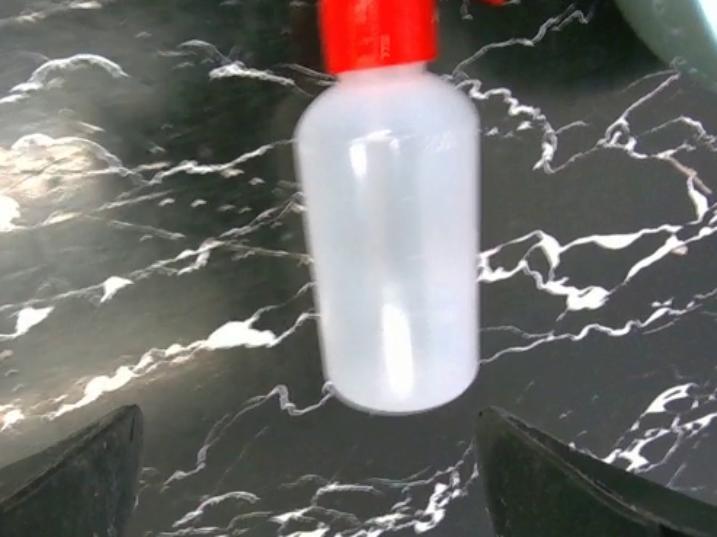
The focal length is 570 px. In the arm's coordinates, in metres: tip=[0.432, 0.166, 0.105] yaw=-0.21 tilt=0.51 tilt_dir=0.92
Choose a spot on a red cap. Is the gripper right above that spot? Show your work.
Red cap: at (374, 26)
Spot straight below the gripper: (256, 299)
Error right in the image ≈ 0.032 m
Error up in the image ≈ 0.095 m
Image right, in the arm's axes = (cos(yaw), sin(yaw)) = (cos(-0.21), sin(-0.21)) = (0.978, -0.208)
Image up, in the arm's axes = (-sin(yaw), cos(yaw)) = (0.208, 0.978)
Move = error right × image right + error up × image up = 0.032 × (0.978, -0.208) + 0.095 × (0.208, 0.978) = (0.051, 0.086) m
Goal = tip + move = (0.432, 0.166) + (0.051, 0.086) = (0.483, 0.252) m
Distance to move = √(0.051² + 0.086²) = 0.100 m
Lined up (within 0.02 m)? 0.100 ≥ 0.02, so no
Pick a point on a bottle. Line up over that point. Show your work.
Bottle: at (387, 143)
Spot straight below the gripper: (256, 299)
Error right in the image ≈ 0.033 m
Error up in the image ≈ 0.064 m
Image right, in the arm's axes = (cos(yaw), sin(yaw)) = (cos(-0.21), sin(-0.21)) = (0.978, -0.208)
Image up, in the arm's axes = (-sin(yaw), cos(yaw)) = (0.208, 0.978)
Move = error right × image right + error up × image up = 0.033 × (0.978, -0.208) + 0.064 × (0.208, 0.978) = (0.046, 0.056) m
Goal = tip + move = (0.432, 0.166) + (0.046, 0.056) = (0.478, 0.222) m
Distance to move = √(0.046² + 0.056²) = 0.072 m
Lined up to begin with (within 0.02 m)? 0.072 ≥ 0.02, so no
